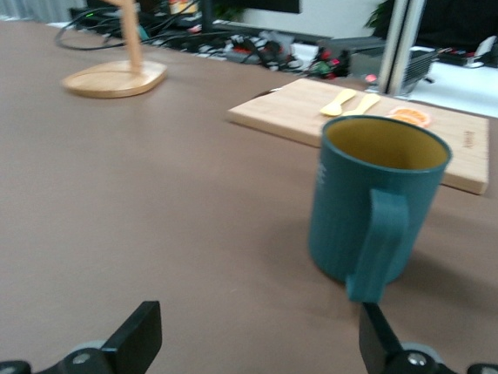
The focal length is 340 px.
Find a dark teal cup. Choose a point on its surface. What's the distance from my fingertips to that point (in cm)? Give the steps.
Where the fingertips would meet: at (260, 321), depth ≈ 16.4 cm
Dark teal cup: at (349, 216), depth ≈ 20.8 cm
Ahead = object depth - fingertip depth = 20.8 - 16.4 = 4.4 cm
Right of the fingertips ≈ 5.2 cm
Down from the fingertips ≈ -4.8 cm
Straight-line distance = √(ahead² + right² + down²) = √(4.4² + 5.2² + (-4.8)²) = 8.3 cm
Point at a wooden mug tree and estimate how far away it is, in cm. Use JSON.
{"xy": [123, 78], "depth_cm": 57.7}
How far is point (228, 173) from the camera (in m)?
0.352
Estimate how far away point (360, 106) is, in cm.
50.9
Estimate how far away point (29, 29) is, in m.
0.952
